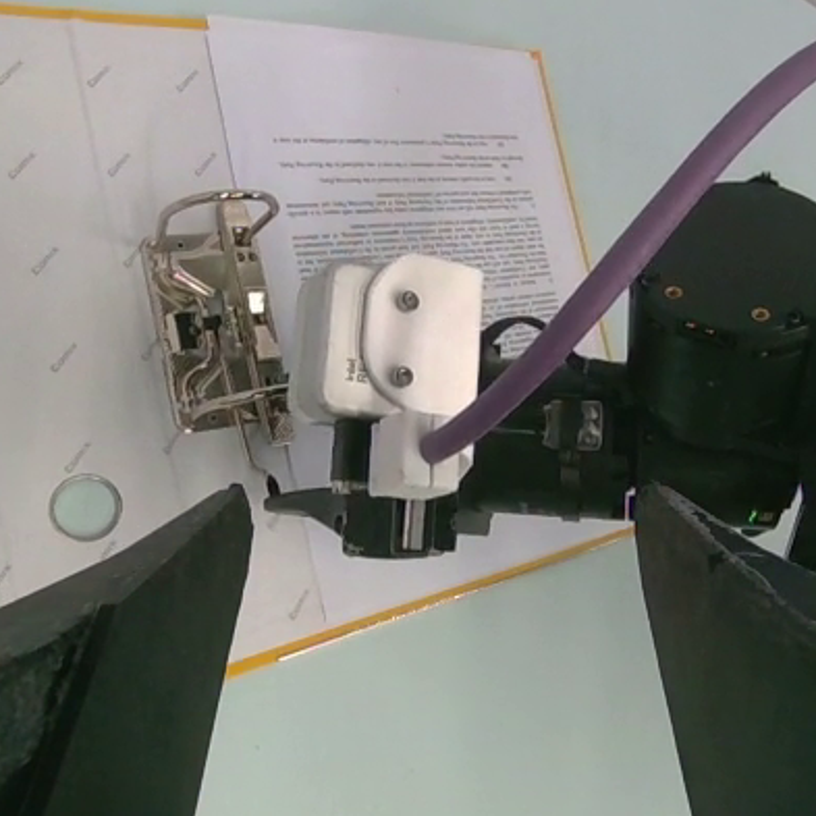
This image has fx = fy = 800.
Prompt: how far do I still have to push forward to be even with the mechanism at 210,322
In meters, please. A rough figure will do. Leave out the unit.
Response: 0.19

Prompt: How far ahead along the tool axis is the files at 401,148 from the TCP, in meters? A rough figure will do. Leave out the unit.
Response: 0.32

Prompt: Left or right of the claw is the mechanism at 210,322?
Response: left

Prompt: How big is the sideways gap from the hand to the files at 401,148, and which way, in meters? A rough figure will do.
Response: left by 0.02

